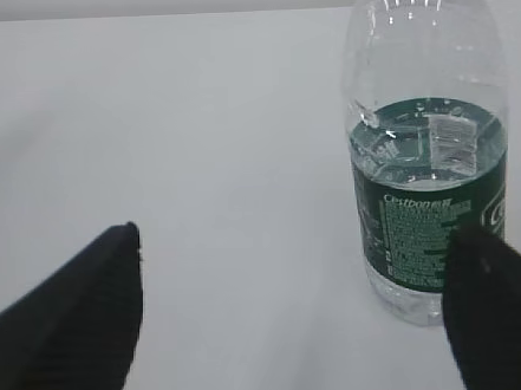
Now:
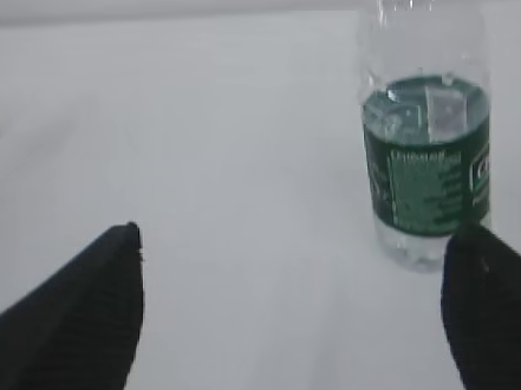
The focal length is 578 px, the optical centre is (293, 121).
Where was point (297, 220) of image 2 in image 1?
[279, 256]
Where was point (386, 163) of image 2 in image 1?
[379, 207]
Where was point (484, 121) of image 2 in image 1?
[500, 160]
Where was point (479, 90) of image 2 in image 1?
[494, 126]
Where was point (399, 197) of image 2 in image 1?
[395, 247]
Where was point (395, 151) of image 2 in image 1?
[389, 195]
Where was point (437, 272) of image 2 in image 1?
[439, 330]
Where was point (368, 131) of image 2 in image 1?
[357, 168]
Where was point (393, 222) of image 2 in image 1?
[388, 273]
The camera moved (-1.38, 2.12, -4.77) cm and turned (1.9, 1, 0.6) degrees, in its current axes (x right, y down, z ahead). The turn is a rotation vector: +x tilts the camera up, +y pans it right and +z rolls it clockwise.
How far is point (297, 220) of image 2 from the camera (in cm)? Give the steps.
Match in image 1: (279, 256)
Lens distortion: small
Without the rotation = (279, 256) rotated by (-1.9, -1, -0.6) degrees = (270, 277)
Shift in y = 277 - 220 = 57 px
Pixels from centre = 277 - 121 = 156 px
Depth = (focal length * move down - pixels from centre * move ahead) / shift = (578 * 2.12 - 156 * (-4.77)) / 57 = (1225.36 - (-744.12)) / 57 = 1969.48 / 57 = 34.6 cm
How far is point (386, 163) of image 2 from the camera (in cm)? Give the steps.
Match in image 1: (379, 207)
Lens distortion: small
Without the rotation = (379, 207) rotated by (-1.9, -1, -0.6) degrees = (370, 226)
Shift in y = 226 - 163 = 63 px
Pixels from centre = 226 - 121 = 105 px
Depth = (focal length * move down - pixels from centre * move ahead) / shift = (578 * 2.12 - 105 * (-4.77)) / 63 = (1225.36 - (-500.85)) / 63 = 1726.21 / 63 = 27.4 cm
